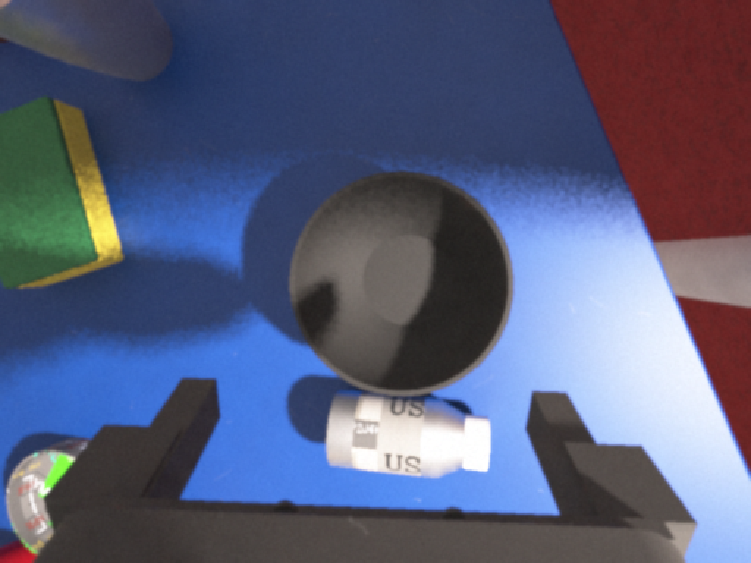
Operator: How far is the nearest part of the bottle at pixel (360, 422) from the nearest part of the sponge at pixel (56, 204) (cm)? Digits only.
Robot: 17.9
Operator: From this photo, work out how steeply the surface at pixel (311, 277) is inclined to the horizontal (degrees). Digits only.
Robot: 71
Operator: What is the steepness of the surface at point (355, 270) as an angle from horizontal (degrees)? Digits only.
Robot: 43
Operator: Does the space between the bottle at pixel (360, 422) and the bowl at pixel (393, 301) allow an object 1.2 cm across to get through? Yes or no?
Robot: yes
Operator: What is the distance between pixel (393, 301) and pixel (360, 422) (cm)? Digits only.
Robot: 7.6
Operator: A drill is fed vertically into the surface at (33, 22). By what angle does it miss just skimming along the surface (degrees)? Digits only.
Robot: 1
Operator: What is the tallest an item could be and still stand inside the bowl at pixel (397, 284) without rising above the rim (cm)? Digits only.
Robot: 5.2
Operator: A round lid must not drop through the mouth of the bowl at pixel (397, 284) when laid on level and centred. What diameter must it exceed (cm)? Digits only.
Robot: 11.1
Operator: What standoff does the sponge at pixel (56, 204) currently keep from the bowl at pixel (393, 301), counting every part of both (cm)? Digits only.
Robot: 14.5
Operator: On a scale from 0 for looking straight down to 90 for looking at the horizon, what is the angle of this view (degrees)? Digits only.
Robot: 10
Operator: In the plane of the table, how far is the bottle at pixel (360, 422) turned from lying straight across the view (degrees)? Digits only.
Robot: 3
